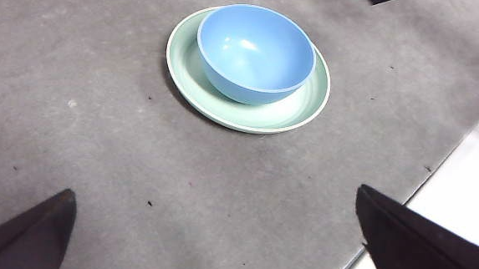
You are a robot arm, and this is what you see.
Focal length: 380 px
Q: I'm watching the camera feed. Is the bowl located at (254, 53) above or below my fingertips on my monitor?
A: Above.
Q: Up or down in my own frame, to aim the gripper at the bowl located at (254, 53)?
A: Down.
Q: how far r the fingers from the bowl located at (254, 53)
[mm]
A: Around 373 mm.
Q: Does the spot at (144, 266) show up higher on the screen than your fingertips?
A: No.
